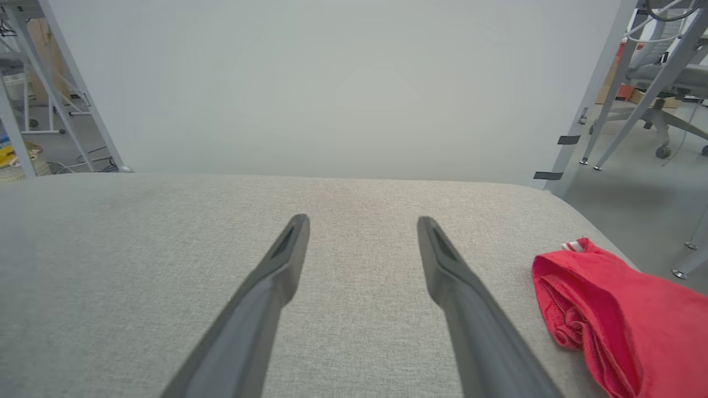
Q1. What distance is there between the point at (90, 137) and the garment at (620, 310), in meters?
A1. 2.545 meters.

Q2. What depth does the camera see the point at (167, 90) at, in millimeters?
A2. 653 millimeters.

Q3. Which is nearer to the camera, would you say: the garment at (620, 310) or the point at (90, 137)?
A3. The garment at (620, 310).

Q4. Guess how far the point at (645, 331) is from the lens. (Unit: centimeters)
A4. 18.9 centimeters.

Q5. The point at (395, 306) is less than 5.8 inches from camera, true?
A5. No.

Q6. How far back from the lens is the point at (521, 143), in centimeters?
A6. 63.8 centimeters.

